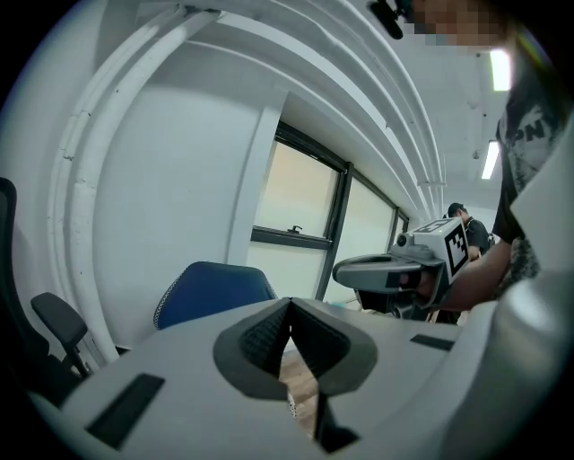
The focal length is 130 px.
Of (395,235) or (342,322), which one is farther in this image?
(395,235)

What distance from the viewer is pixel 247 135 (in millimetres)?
560

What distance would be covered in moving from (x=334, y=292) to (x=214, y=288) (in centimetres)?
153.5

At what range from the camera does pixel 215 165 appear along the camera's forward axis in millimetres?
521

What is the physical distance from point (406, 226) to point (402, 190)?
1.76 m

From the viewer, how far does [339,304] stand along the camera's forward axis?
1669mm

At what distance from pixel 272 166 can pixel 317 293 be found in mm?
1335

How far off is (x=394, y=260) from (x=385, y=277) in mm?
54

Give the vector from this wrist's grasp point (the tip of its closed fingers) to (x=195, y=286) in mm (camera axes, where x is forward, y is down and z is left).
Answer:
(274, 135, 319)

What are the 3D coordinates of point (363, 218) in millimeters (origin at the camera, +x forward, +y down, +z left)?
(1642, -151, -998)

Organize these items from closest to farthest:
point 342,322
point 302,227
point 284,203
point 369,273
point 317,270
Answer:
point 342,322 → point 369,273 → point 284,203 → point 302,227 → point 317,270

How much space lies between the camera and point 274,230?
40.59 inches

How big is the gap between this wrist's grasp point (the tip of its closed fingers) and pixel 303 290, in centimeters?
133.9

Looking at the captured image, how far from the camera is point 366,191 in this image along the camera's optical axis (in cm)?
160.1

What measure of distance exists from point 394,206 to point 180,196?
2933 millimetres

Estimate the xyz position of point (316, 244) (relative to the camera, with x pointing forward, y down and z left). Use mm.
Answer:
(1233, 136, -263)

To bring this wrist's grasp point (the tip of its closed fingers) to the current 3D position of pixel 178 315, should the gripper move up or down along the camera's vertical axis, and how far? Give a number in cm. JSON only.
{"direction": "down", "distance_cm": 22.2}

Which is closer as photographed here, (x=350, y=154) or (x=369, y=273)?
(x=369, y=273)

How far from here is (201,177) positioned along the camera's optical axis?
0.50 metres

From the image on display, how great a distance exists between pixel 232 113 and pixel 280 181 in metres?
0.60

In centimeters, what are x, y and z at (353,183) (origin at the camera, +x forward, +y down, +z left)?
(144.7, -54.4, -77.2)

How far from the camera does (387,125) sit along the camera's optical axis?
30.68 inches

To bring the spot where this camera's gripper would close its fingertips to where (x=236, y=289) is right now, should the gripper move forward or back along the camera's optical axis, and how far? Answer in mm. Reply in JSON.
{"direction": "forward", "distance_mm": 334}

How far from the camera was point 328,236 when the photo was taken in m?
1.31

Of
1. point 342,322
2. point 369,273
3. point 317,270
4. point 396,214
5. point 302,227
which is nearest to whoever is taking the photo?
point 342,322

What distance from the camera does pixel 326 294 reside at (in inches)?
58.44

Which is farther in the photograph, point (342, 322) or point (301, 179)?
point (301, 179)
